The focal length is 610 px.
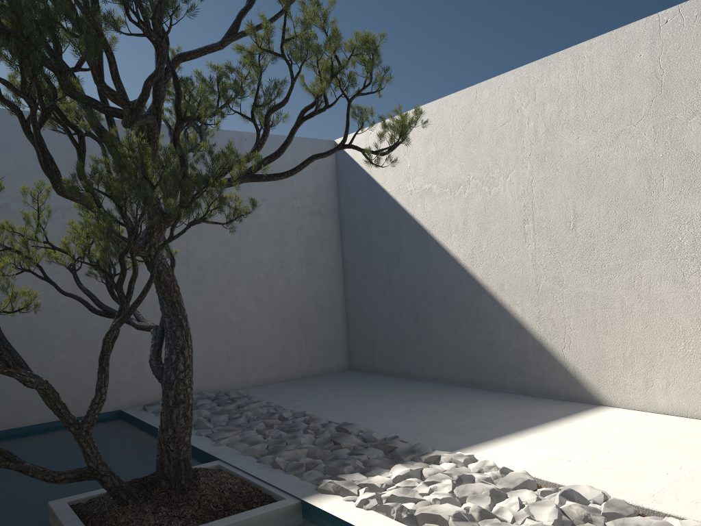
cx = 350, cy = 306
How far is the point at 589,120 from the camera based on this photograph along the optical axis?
456cm

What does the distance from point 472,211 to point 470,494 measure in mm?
3220

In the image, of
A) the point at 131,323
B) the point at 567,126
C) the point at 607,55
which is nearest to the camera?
the point at 131,323

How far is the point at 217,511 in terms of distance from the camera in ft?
9.77

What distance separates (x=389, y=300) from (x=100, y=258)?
440 centimetres

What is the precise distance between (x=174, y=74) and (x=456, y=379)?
163 inches

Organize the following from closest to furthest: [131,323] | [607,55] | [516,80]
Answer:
[131,323] < [607,55] < [516,80]

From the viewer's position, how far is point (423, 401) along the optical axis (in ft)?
17.2

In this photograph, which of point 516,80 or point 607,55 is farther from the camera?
point 516,80

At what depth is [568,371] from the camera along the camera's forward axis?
488cm

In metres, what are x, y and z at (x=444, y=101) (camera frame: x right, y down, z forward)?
(0.89, -1.94, 5.73)

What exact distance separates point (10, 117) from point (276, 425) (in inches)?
139

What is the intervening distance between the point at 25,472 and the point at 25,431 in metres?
2.87

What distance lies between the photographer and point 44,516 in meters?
3.22

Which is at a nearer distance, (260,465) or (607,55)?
(260,465)

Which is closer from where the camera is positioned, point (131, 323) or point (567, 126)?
point (131, 323)

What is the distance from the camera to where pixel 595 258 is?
461 cm

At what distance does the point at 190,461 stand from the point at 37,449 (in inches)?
87.6

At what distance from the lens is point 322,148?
23.3ft

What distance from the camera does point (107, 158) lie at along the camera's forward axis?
2.54 metres

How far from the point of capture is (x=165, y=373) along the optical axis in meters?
3.04

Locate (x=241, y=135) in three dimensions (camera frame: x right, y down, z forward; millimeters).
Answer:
(-1174, -1837, 6508)

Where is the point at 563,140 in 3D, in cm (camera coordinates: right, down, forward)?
(167, -130, 474)
